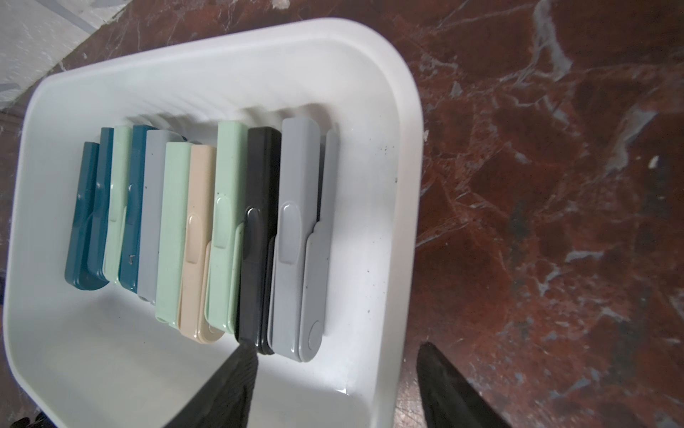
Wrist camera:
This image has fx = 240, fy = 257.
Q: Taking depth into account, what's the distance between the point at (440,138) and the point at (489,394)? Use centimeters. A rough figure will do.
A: 14 cm.
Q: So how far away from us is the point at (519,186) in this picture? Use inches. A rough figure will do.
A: 5 in.
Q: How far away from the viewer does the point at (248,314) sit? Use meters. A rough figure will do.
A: 0.16 m.
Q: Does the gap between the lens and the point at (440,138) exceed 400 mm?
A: Nope.
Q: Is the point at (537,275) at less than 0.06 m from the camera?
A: Nope.
